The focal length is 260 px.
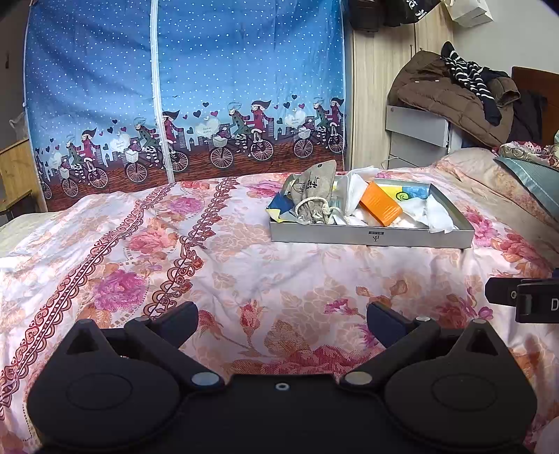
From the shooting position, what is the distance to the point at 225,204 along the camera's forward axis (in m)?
0.555

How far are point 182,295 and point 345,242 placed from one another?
25.6 centimetres

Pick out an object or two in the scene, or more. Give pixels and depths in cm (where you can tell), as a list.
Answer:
- wooden table (15, 167)
- shallow grey box (370, 238): 39.9 cm
- beige drawstring pouch (312, 197): 43.0 cm
- orange pack (380, 204): 41.7 cm

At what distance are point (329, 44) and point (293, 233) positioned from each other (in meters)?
1.085

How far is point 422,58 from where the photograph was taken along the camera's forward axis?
0.949 metres

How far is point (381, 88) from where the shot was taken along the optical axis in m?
1.093

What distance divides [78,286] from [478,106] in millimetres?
1241

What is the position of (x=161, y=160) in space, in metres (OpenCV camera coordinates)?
(-0.526, -0.348, 1.008)

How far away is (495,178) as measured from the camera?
635mm

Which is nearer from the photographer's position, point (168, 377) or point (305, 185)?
point (168, 377)

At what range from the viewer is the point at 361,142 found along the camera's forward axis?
4.050ft

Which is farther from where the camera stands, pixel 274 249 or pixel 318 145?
pixel 318 145

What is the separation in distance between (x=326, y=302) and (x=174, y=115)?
1000mm

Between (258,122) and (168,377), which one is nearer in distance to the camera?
(168,377)

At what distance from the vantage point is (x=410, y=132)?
1012mm

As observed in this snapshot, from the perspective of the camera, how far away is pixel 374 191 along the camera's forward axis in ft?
1.432

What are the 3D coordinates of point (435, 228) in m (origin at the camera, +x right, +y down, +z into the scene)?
(0.251, -0.020, 0.376)

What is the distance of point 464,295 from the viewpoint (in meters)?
0.287
